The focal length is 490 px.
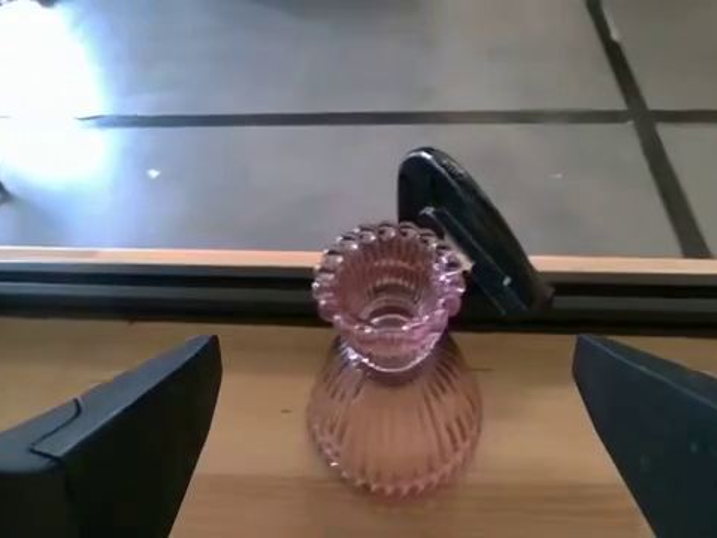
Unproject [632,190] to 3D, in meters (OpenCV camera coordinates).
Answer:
(0.836, -0.239, 1.461)

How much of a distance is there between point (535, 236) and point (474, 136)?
0.48m

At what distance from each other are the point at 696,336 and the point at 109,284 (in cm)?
25.8

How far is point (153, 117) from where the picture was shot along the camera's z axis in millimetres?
1852

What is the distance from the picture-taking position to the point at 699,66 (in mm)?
1833

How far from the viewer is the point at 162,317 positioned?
0.744ft

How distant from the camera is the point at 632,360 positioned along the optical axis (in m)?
0.09

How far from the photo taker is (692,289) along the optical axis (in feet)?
0.64

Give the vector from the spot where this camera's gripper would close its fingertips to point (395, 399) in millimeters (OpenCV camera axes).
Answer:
(3, 34, 86)

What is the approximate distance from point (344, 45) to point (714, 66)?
146.5 centimetres

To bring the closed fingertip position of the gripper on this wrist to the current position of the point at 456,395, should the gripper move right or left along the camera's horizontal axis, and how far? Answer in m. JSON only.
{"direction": "right", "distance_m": 0.028}

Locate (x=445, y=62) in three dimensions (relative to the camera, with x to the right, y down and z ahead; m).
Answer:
(0.356, -0.842, 1.962)

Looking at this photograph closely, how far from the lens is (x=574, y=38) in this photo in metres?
2.02

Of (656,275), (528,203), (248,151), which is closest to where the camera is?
(656,275)

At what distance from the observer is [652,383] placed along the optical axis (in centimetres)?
8.2

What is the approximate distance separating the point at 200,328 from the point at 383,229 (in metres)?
0.12

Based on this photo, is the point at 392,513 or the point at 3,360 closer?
the point at 392,513

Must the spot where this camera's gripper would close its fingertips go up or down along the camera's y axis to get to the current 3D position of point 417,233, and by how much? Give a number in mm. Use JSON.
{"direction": "up", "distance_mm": 29}

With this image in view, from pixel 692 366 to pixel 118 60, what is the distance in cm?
248.3

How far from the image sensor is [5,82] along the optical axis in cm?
208.6

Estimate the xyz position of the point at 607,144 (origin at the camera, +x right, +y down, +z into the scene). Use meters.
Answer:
(0.828, -0.415, 1.596)

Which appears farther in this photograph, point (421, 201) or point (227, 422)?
point (421, 201)

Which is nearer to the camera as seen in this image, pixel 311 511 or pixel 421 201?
pixel 311 511

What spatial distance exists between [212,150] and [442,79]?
92.1 centimetres

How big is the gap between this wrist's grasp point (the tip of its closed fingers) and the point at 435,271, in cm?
3.6

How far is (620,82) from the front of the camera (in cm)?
180.0

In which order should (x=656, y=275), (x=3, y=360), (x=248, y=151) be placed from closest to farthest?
1. (x=656, y=275)
2. (x=3, y=360)
3. (x=248, y=151)
